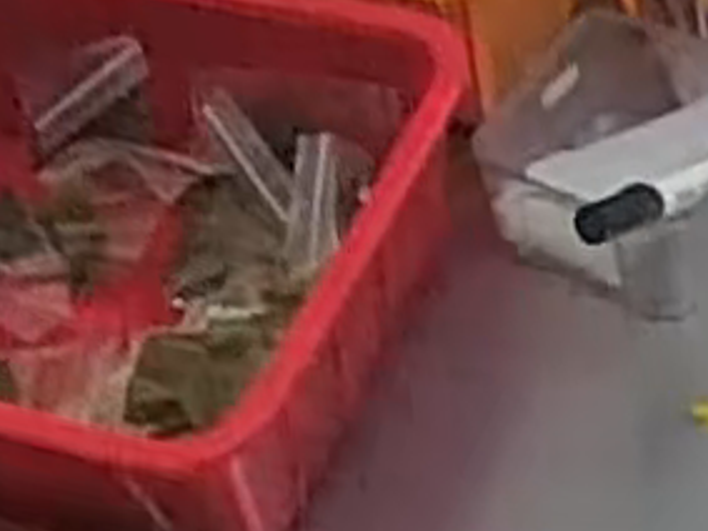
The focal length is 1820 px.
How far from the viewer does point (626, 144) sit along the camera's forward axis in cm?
76.2

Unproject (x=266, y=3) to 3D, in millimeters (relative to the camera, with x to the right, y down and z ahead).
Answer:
(-36, -108, 755)

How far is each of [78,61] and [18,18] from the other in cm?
3.1

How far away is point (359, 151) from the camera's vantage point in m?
0.748

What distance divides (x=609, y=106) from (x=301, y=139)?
13.3 centimetres

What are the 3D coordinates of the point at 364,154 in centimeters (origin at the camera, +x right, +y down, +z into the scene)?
(0.4, -4.6, 74.7)

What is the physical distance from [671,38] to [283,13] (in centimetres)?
16.2

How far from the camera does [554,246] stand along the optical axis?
744 mm

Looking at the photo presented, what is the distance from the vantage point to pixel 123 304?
0.770 metres

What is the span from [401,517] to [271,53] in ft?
0.649

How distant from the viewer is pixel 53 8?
784 millimetres

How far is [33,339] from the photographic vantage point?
2.558ft

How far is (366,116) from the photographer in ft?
2.446

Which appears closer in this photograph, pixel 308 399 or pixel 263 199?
pixel 308 399

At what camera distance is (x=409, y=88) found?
2.409ft

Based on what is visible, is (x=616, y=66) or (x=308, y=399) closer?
(x=308, y=399)

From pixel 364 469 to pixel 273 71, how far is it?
0.561 ft

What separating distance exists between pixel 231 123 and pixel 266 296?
0.255 feet

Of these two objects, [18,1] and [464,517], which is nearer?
[464,517]

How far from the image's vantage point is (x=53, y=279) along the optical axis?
0.788 meters

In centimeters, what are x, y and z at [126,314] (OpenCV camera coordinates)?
(-9.4, 2.0, 76.8)
